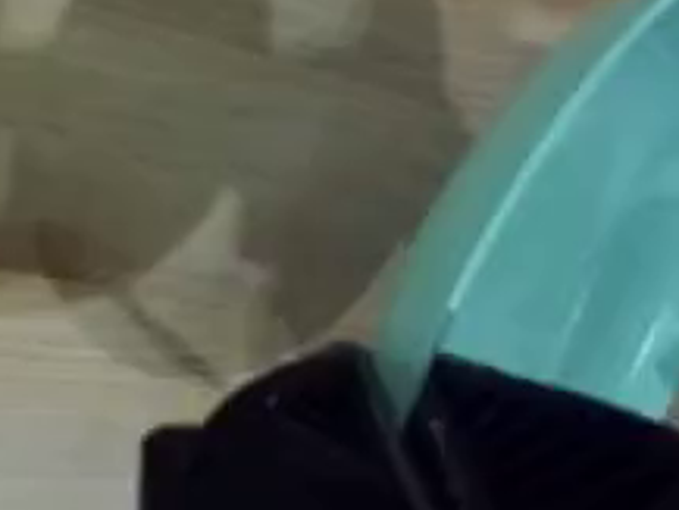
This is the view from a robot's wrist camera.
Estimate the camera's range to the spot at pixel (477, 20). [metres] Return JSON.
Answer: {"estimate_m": 0.458}
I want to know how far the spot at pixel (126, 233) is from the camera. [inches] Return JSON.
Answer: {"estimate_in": 15.6}
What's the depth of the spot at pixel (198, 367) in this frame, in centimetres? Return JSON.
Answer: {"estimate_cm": 42.7}
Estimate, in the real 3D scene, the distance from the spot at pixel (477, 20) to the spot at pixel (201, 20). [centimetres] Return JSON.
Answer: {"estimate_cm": 11.9}
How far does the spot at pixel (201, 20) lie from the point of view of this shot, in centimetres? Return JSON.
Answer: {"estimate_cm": 39.0}
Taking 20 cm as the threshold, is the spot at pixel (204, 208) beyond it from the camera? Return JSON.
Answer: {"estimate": true}
